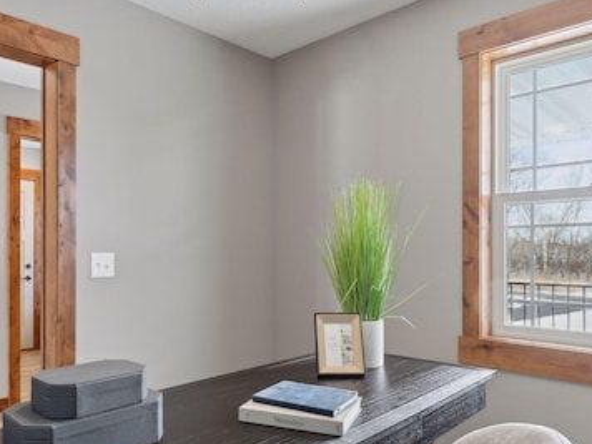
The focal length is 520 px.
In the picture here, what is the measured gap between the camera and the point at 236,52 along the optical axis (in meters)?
3.32

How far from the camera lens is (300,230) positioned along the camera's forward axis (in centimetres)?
335

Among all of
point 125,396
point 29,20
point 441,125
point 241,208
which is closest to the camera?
point 125,396

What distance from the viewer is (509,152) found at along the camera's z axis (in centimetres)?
262

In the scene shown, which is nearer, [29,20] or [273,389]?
[273,389]

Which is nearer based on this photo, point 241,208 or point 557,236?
point 557,236

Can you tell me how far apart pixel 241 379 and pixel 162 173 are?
161 cm

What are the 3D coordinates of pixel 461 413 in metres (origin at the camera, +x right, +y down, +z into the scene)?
(0.48, 0.56, 1.54)

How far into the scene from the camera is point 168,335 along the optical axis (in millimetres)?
2853

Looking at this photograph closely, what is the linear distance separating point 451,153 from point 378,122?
0.47m

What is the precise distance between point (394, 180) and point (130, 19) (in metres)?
1.62

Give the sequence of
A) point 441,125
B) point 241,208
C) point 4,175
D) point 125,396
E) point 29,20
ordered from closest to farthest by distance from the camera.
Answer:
point 125,396 → point 29,20 → point 441,125 → point 241,208 → point 4,175

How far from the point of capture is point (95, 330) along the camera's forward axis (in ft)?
8.19

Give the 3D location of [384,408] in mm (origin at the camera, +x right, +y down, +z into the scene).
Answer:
(218, 465, 1298)

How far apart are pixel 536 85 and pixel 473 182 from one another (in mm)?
508

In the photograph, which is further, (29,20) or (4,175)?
(4,175)

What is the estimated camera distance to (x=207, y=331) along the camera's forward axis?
307 centimetres

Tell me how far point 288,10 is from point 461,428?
2.33 metres

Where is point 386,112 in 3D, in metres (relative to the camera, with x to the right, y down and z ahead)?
(0.48, -0.59, 2.94)

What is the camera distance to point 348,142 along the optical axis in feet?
10.2

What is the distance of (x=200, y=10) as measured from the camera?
9.36 ft

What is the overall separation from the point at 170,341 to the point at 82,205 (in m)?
0.91

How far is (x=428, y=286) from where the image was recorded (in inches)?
108
